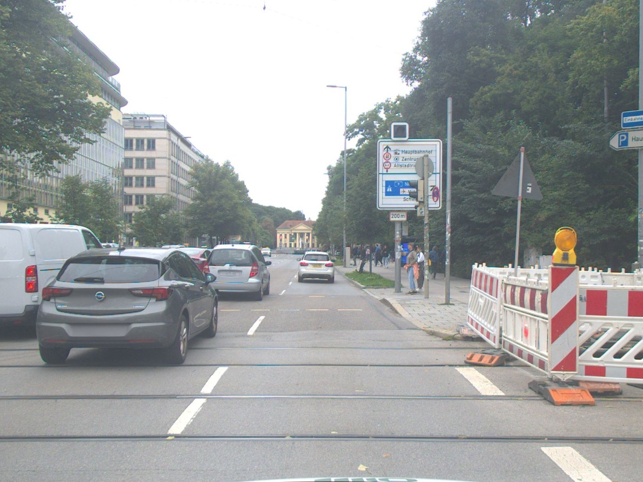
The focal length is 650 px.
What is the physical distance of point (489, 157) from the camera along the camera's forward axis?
30.0 meters

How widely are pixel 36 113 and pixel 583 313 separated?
92.1 feet

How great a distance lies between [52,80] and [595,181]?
2313 centimetres

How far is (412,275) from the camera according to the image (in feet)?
74.1

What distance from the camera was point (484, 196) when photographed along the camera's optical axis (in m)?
26.6

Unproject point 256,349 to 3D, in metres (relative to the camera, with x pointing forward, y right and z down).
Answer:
(9.44, -0.94, 1.51)

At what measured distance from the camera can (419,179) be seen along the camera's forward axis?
23284 millimetres

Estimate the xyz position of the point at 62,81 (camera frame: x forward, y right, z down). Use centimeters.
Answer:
(2862, -1139, -668)

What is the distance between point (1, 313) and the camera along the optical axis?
977 centimetres

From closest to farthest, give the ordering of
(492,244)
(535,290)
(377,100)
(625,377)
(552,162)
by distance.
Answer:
1. (625,377)
2. (535,290)
3. (377,100)
4. (552,162)
5. (492,244)

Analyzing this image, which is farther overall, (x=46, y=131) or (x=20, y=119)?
(x=46, y=131)

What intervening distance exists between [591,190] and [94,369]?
2207cm

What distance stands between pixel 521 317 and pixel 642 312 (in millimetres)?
1855

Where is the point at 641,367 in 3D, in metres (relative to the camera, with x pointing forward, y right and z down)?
(6.47, 3.22, 1.21)

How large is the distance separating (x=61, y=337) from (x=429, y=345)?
212 inches

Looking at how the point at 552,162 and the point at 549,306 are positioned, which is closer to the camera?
the point at 549,306

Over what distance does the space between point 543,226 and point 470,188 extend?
14.9ft

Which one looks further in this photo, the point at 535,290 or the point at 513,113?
the point at 513,113

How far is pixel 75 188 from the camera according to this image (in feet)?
152

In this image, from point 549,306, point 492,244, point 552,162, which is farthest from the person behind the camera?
point 492,244

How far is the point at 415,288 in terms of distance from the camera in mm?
22781

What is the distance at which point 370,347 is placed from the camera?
9.90 metres

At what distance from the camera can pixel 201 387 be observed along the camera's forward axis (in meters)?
7.04
